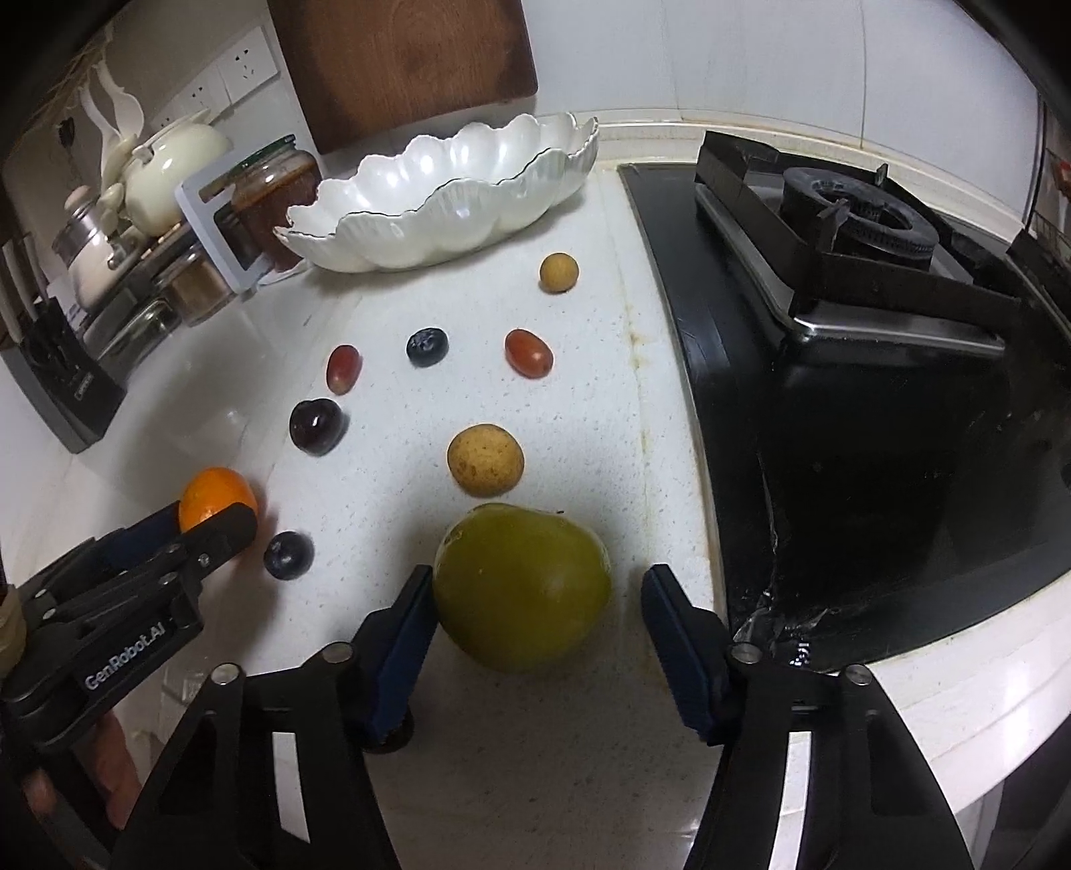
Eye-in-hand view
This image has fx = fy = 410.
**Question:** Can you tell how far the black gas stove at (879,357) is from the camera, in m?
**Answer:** 0.154m

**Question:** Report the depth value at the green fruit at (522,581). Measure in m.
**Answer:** 0.090m

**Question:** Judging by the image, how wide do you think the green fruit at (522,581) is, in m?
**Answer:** 0.043m

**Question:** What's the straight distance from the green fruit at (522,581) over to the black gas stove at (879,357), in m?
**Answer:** 0.205m

